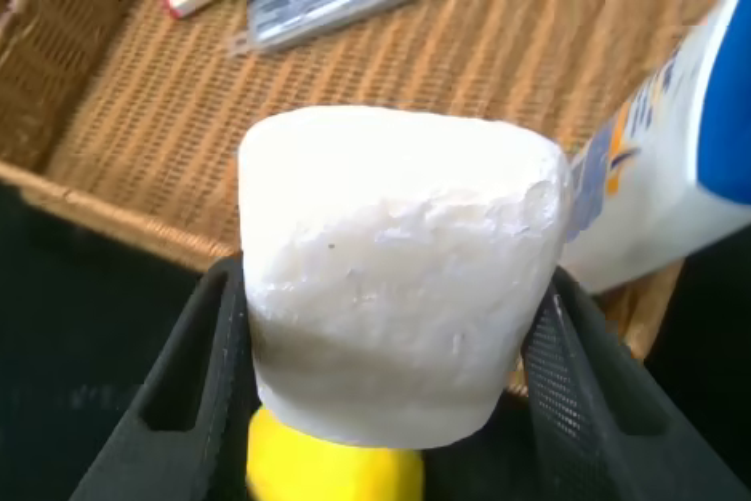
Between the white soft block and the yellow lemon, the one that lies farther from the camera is the yellow lemon.
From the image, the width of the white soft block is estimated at 6cm.
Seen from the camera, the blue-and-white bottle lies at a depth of 11cm.
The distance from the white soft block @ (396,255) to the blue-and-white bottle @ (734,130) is 7cm.
